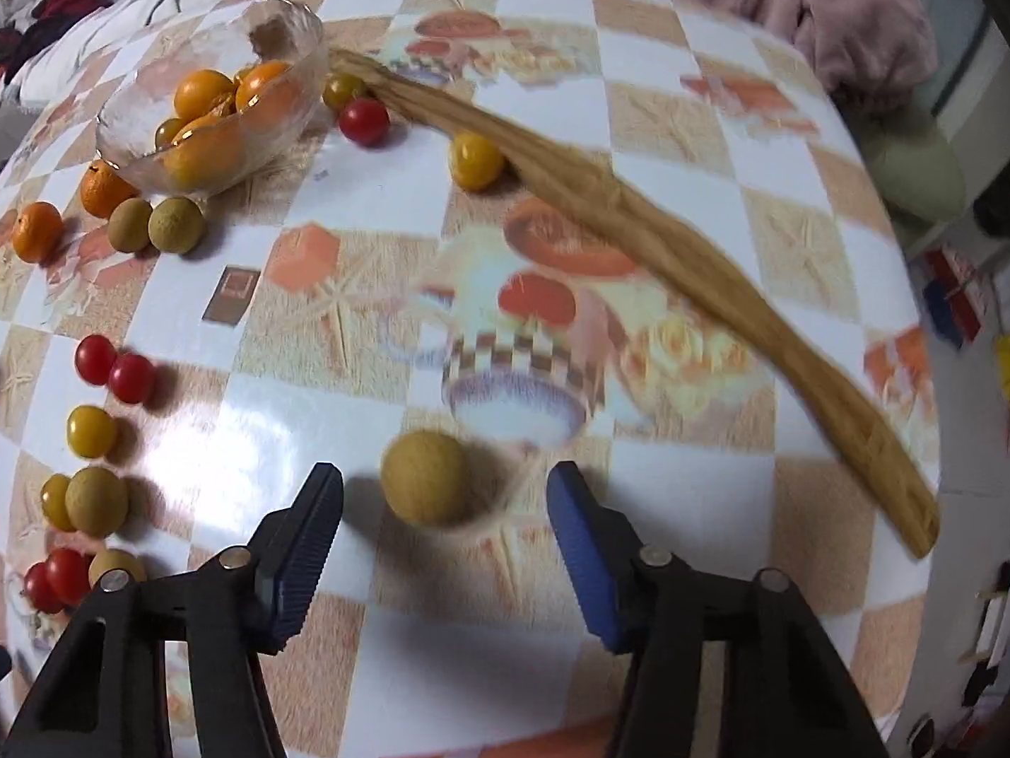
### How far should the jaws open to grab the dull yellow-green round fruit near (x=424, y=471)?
2.4 cm.

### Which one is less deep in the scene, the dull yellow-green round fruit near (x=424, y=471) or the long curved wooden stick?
The dull yellow-green round fruit.

